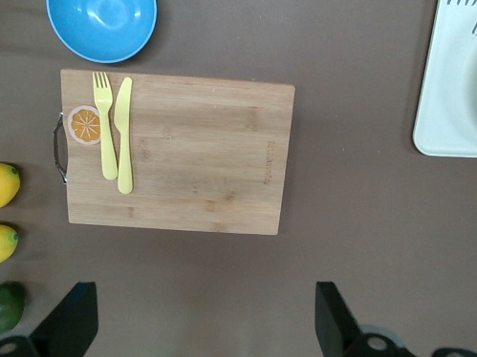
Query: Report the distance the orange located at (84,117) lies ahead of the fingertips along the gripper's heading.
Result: 36.8 cm
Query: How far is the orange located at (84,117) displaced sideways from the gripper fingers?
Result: 19.8 cm to the left
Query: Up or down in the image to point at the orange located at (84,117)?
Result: up
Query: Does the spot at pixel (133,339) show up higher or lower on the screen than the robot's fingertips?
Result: lower
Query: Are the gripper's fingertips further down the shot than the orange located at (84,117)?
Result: yes
